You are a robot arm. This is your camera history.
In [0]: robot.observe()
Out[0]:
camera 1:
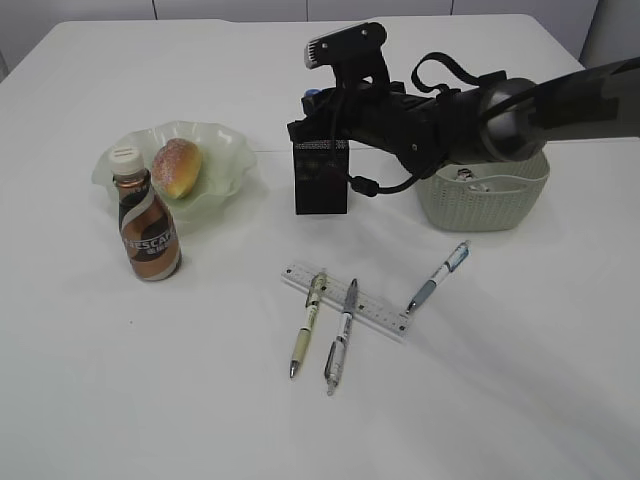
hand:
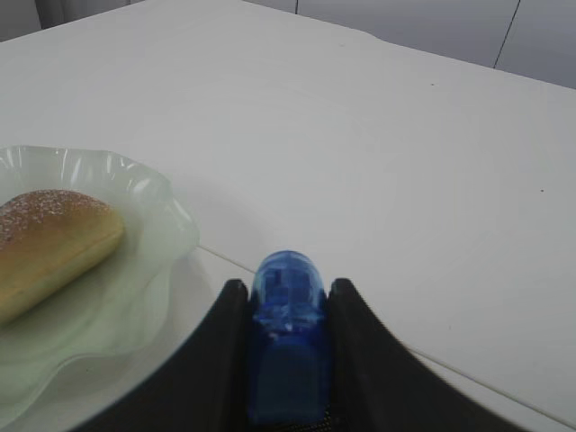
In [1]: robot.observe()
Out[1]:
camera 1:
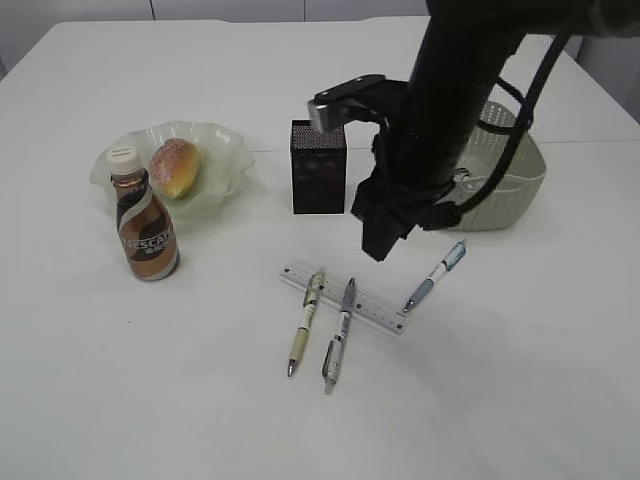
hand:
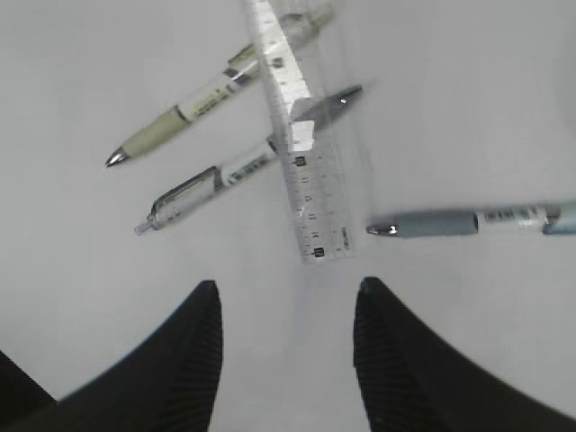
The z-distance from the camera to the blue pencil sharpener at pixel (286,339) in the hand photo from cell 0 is 95 millimetres.
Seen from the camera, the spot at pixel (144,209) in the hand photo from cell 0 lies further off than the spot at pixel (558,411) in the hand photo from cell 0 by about 67 millimetres.
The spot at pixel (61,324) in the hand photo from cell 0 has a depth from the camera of 286 millimetres.
